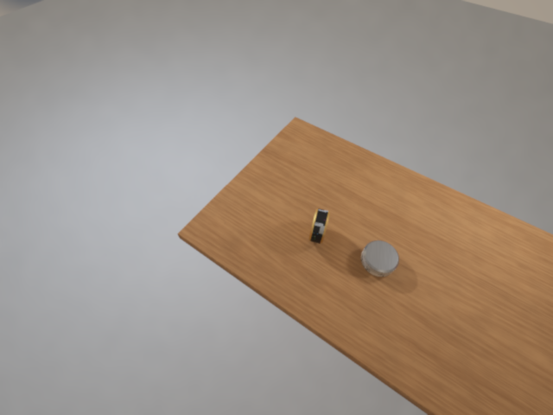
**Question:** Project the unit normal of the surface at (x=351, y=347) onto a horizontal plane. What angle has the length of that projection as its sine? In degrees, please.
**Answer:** 0

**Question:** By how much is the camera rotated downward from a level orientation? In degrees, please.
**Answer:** 56

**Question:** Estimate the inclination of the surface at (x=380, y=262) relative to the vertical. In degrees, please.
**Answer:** 90

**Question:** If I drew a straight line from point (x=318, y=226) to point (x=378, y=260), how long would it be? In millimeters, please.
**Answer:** 164

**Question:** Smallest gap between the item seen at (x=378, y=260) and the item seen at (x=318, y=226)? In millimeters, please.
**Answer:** 101

